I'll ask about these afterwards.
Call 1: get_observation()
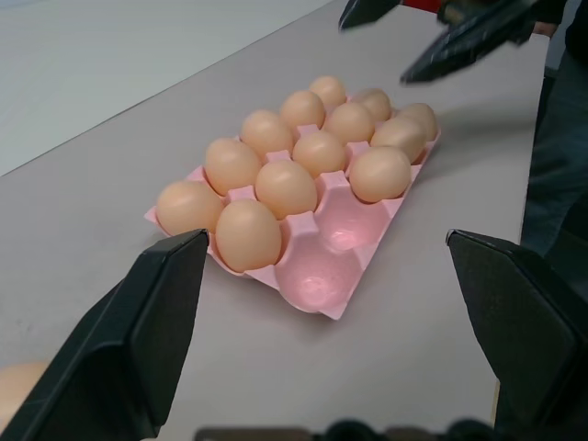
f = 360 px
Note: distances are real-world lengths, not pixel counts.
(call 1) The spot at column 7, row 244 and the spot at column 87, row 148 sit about 0.108 m from each other.
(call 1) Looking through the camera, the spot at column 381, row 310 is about 0.215 m away.
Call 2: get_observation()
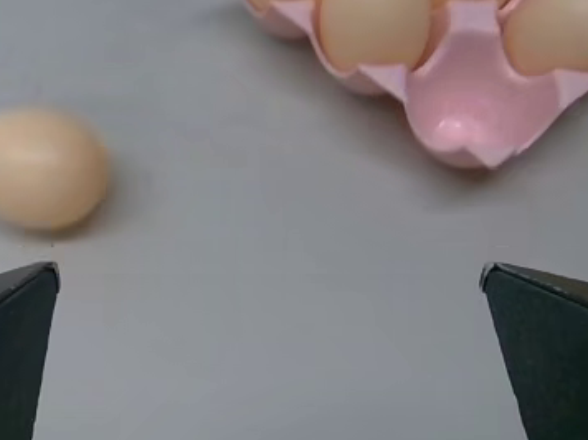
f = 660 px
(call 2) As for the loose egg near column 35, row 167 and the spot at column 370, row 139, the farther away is the spot at column 370, row 139.
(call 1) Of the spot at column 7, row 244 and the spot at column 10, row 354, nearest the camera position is the spot at column 10, row 354.
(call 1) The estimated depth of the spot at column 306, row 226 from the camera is 0.215 m.
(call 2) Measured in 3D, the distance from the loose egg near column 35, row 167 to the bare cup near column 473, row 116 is 0.152 m.
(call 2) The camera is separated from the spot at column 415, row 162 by 0.239 m.
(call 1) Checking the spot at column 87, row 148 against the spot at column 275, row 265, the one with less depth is the spot at column 275, row 265.
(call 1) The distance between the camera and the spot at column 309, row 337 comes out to 0.200 m.
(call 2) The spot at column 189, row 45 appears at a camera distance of 0.266 m.
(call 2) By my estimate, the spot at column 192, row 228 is 0.213 m from the camera.
